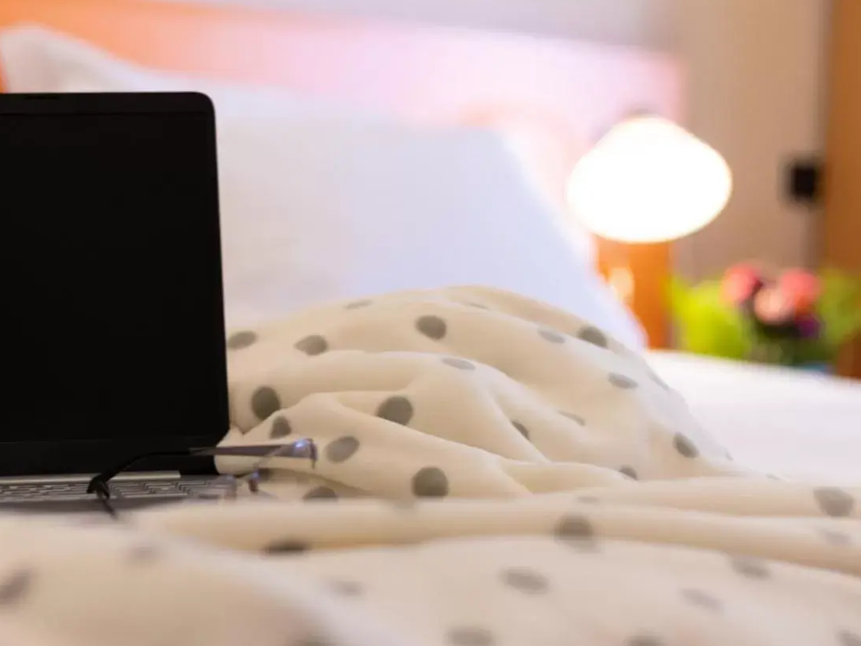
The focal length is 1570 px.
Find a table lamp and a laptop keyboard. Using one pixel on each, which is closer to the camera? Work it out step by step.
Table lamp: pixel (646, 206), depth ≈ 201.0 cm
Laptop keyboard: pixel (54, 490), depth ≈ 109.8 cm
Comparison: 109.8 < 201.0
Answer: laptop keyboard
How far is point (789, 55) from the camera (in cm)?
245.0
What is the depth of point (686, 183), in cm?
201.8
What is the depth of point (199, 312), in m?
1.145
